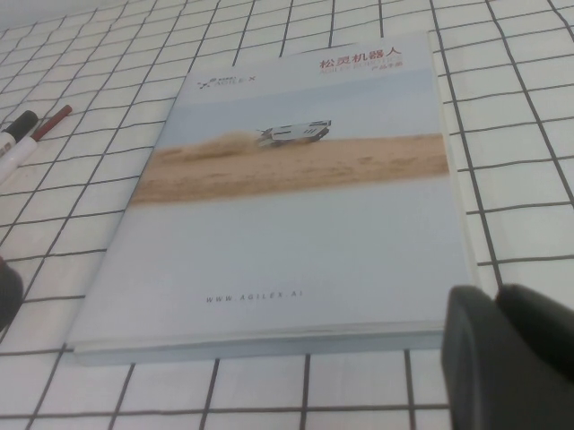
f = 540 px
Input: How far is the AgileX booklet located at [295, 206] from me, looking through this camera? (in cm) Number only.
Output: 34.9
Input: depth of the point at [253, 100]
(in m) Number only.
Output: 0.461
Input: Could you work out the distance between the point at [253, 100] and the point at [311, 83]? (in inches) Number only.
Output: 2.0
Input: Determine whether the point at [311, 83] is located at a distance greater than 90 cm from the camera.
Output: no
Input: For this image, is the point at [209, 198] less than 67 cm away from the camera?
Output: yes
